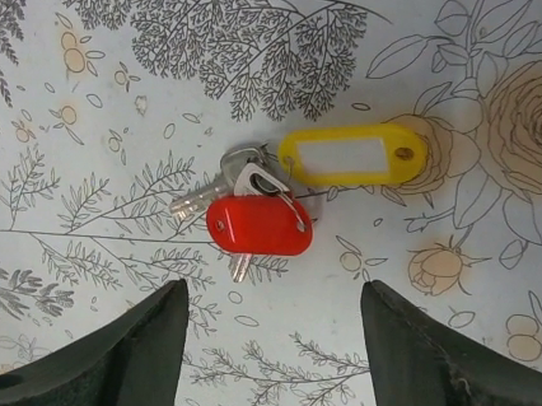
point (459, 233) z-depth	0.159 m.
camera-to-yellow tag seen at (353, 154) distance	0.159 m.
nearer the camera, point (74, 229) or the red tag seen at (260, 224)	The red tag seen at (260, 224).
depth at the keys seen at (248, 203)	0.180 m.
